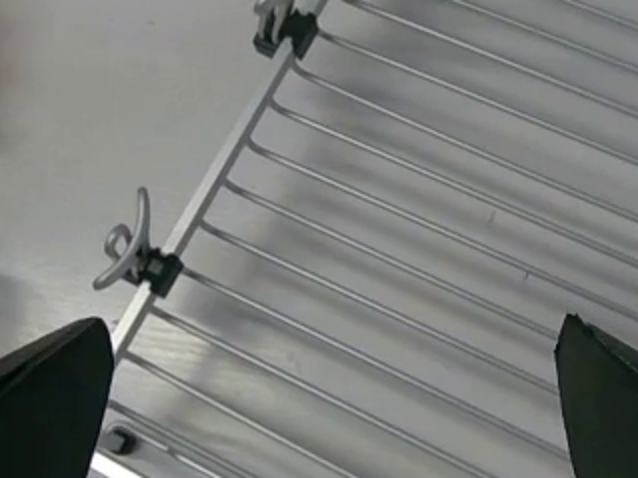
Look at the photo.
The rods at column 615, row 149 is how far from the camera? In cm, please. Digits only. 41.9
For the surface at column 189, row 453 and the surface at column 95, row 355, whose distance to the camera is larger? surface at column 189, row 453
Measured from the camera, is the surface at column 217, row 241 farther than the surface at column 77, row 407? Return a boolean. true
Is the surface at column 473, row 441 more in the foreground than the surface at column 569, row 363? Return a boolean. false
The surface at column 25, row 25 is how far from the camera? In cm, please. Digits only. 49.1
